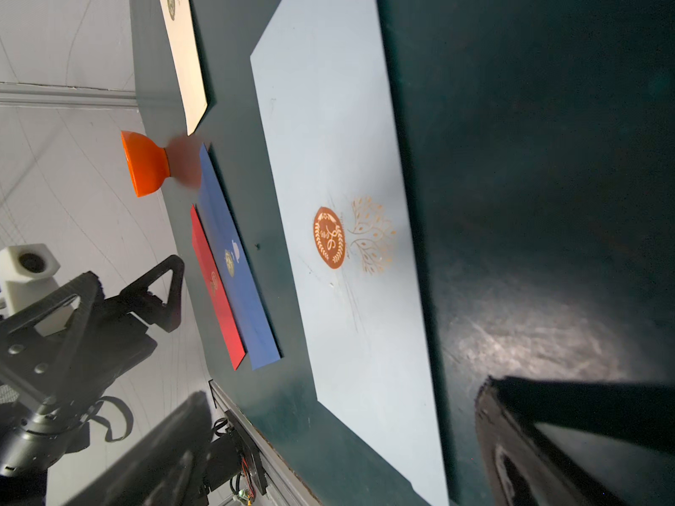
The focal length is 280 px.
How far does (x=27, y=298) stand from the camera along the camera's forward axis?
0.658 feet

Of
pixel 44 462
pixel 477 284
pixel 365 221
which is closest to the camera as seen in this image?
pixel 477 284

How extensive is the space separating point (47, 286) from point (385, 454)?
26.0 centimetres

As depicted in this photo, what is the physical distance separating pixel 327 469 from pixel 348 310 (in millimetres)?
144

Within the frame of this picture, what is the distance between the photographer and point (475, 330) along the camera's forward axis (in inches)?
3.71

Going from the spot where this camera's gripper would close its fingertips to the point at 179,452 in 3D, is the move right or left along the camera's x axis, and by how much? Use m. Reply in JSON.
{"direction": "left", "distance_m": 0.046}

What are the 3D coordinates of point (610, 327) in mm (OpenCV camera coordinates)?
(64, 16, 66)

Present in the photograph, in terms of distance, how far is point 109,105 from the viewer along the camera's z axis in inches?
27.39

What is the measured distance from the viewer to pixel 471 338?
9.6 centimetres

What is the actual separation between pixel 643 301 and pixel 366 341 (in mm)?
102

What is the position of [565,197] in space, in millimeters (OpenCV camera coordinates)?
(55, -12, 68)

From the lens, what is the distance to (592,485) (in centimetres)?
6.0

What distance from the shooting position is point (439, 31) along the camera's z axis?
0.272ft

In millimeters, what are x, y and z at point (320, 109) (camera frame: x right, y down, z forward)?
(-8, -64, 134)

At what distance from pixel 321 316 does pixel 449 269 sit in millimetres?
96

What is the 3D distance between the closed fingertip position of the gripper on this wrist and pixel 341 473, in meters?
0.14

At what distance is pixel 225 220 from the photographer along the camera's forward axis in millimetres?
293

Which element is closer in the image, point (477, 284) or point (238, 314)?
point (477, 284)

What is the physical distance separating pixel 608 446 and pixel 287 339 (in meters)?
0.19

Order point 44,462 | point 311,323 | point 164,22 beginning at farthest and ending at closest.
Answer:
point 164,22, point 44,462, point 311,323

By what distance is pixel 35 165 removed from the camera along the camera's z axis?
24.61 inches

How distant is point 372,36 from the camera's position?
102 mm

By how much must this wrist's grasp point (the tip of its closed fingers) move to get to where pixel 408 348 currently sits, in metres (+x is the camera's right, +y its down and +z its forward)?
(0.029, -0.012, 0.025)

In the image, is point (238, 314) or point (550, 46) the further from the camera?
point (238, 314)

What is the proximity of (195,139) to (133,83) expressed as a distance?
1.853 ft

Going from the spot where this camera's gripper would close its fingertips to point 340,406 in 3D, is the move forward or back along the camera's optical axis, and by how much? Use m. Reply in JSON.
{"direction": "forward", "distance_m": 0.084}

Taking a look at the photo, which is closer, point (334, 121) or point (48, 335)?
point (334, 121)
